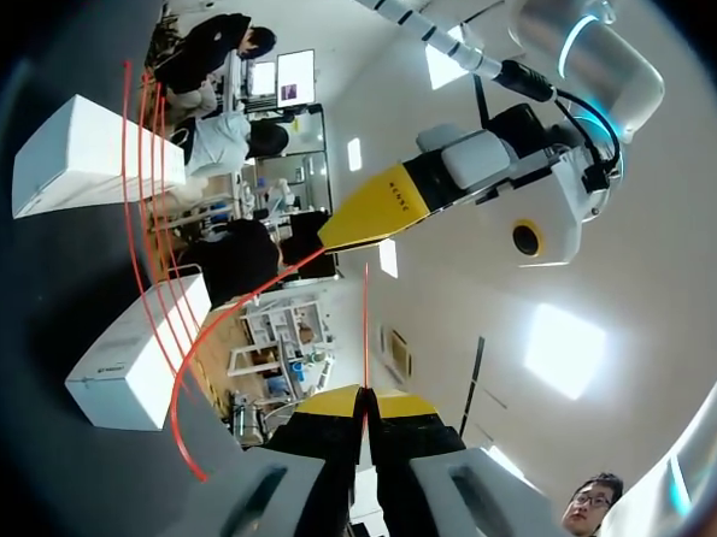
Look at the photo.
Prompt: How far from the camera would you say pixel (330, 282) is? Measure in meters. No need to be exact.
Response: Estimated at 5.20 m.

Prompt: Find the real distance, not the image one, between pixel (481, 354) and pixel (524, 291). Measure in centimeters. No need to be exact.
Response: Estimated: 89 cm.

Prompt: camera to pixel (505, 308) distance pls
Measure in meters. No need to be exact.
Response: It's about 1.88 m away.

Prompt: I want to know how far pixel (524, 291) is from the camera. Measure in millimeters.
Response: About 1658 mm.

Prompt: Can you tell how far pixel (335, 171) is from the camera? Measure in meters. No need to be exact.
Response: Maybe 5.79 m.

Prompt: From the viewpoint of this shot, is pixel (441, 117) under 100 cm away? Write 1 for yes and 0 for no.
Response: 0

